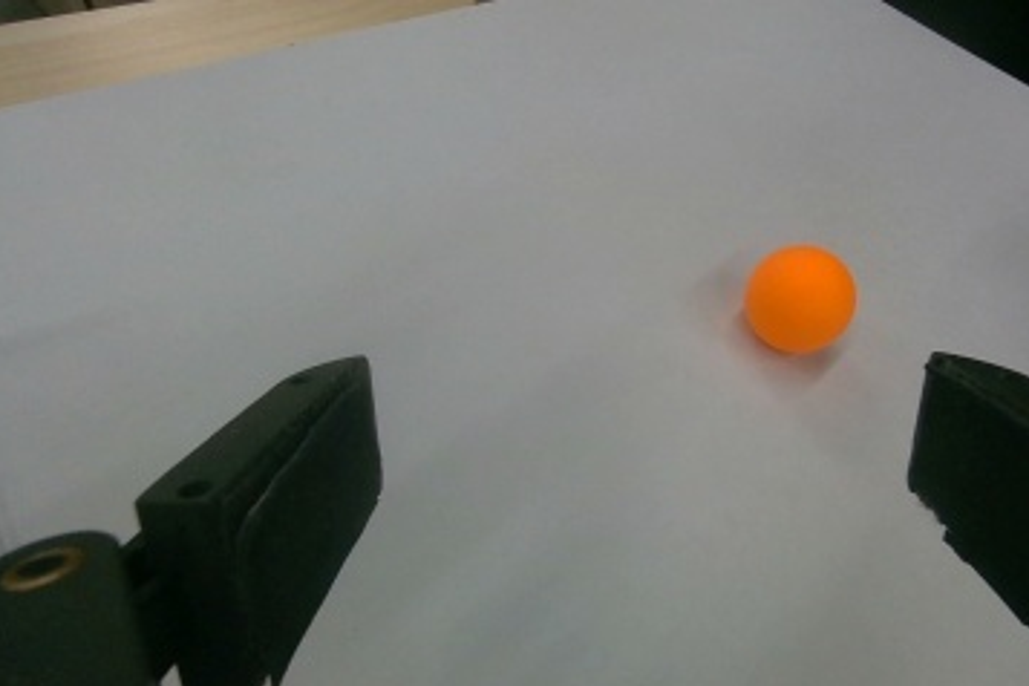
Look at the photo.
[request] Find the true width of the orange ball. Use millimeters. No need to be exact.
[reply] about 38 mm
